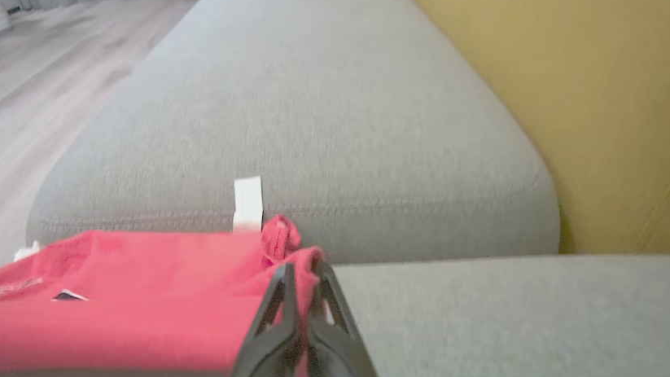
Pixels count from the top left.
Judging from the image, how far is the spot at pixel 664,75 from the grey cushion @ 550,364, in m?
0.257
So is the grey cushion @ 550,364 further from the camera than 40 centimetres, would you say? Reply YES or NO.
NO.
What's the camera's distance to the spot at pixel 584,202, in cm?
41.2
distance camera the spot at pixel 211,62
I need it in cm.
60.3
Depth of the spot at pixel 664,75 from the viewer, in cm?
32.9
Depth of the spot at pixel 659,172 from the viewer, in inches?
13.6
